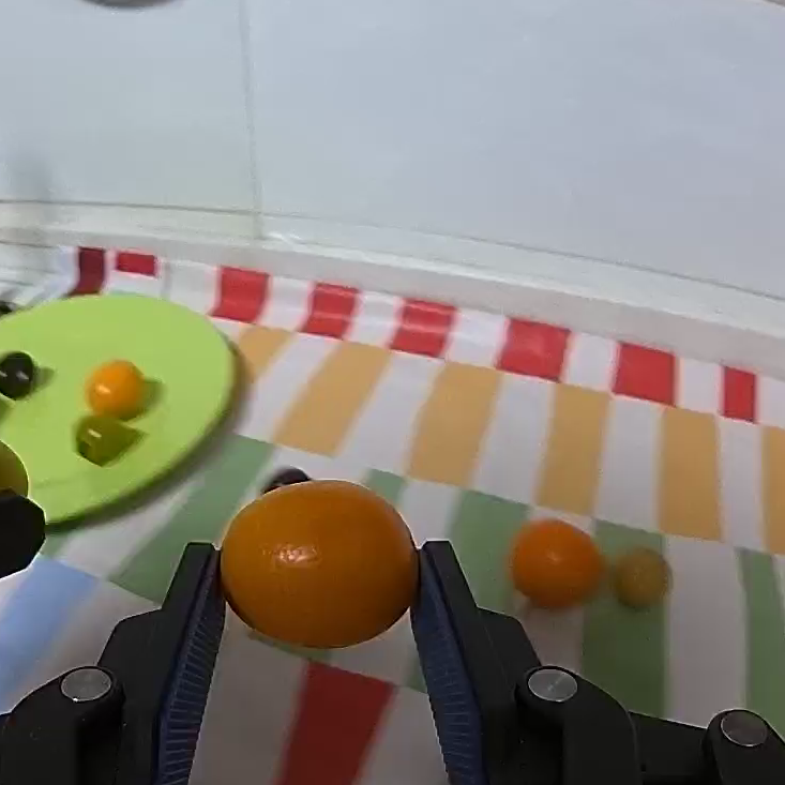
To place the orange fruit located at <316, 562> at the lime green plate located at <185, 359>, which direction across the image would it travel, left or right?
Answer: left
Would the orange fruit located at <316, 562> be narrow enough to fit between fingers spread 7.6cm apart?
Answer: Yep
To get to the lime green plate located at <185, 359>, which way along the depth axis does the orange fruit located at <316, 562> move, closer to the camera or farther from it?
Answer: farther
